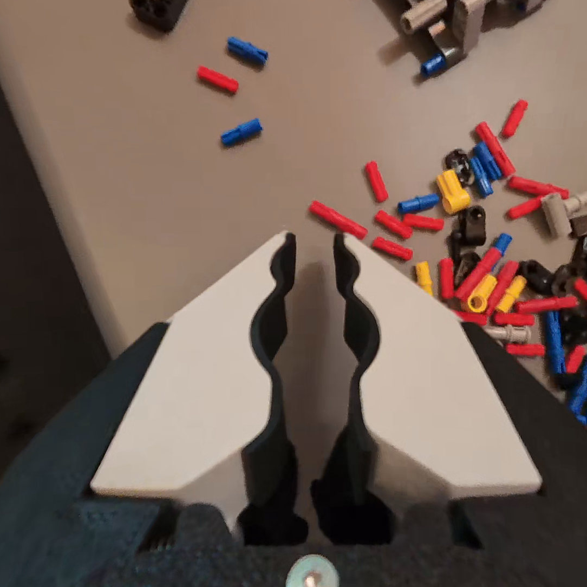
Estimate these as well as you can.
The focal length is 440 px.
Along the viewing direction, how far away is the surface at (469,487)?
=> 6 cm
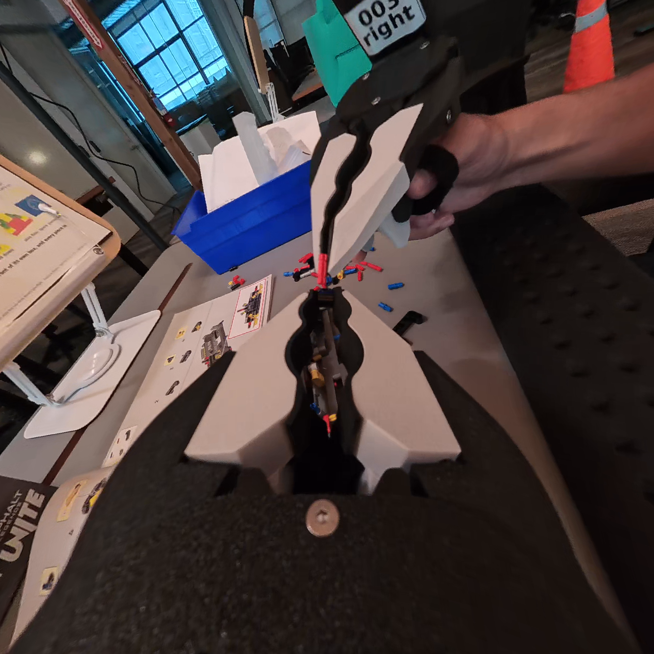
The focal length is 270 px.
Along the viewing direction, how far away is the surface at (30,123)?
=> 324 cm
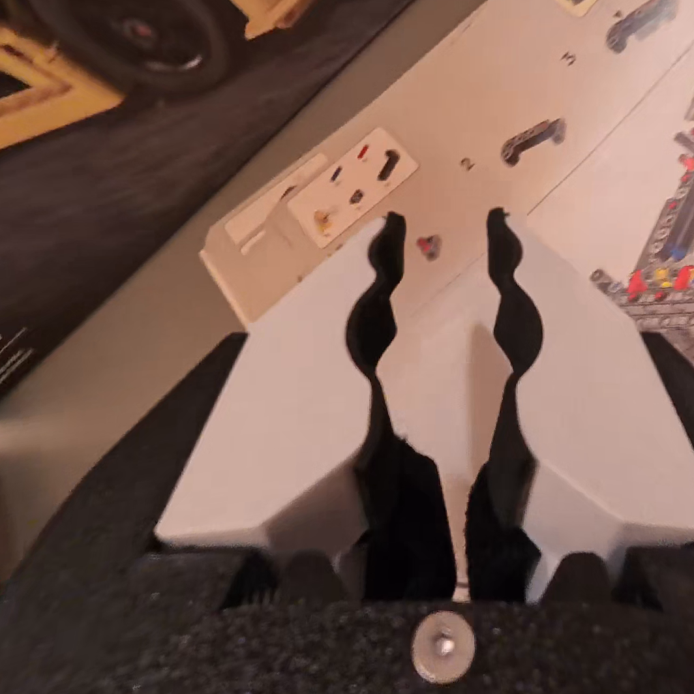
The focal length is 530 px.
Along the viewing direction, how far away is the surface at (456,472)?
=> 18 cm
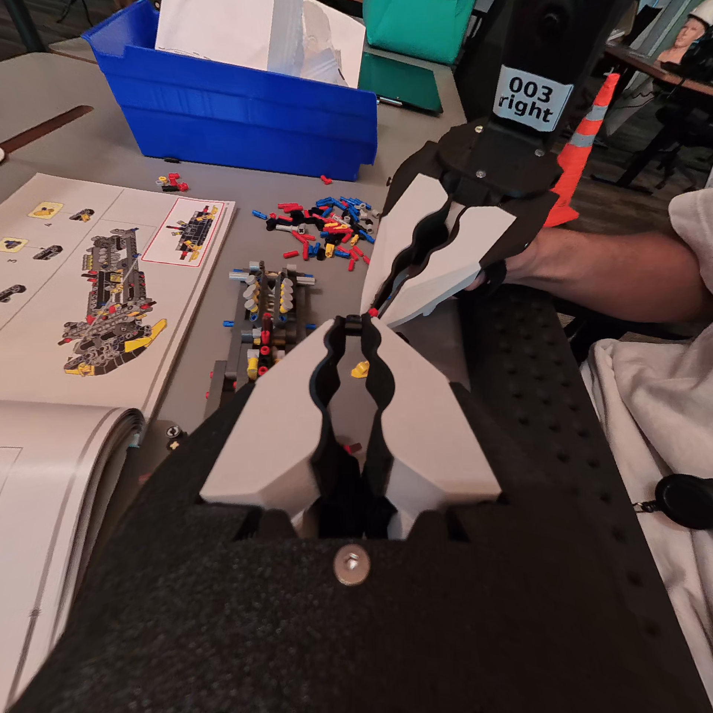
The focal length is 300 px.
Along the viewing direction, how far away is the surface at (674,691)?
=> 14 cm
